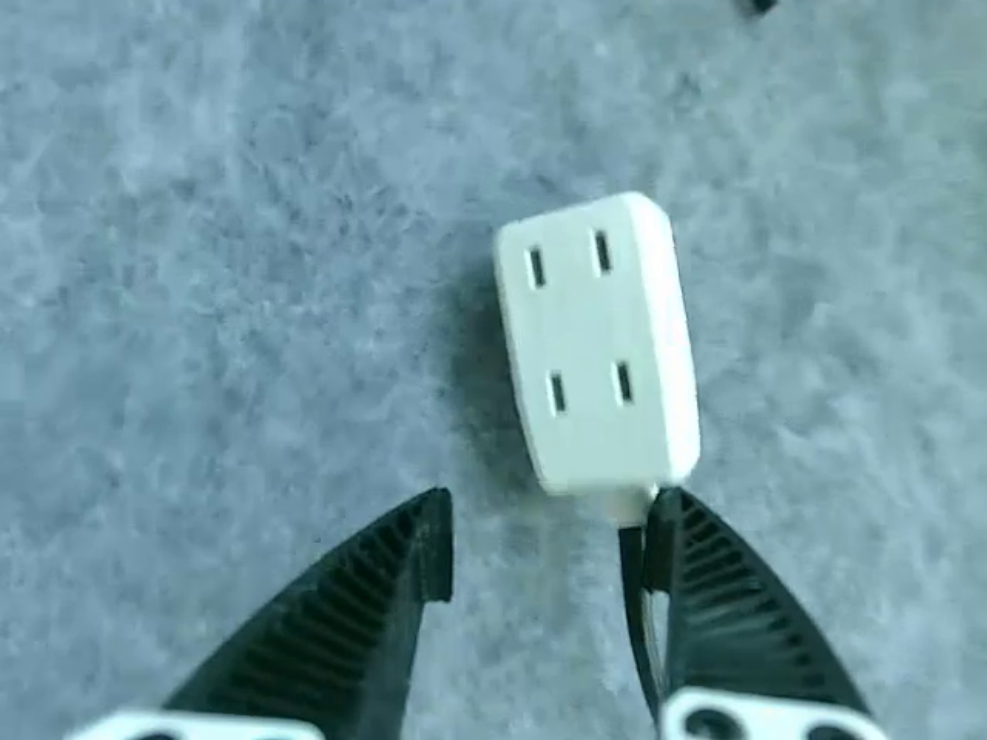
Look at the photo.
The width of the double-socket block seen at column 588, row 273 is 3.1 centimeters.
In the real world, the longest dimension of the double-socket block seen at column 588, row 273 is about 4.9 centimeters.
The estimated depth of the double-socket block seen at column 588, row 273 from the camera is 11.8 centimeters.
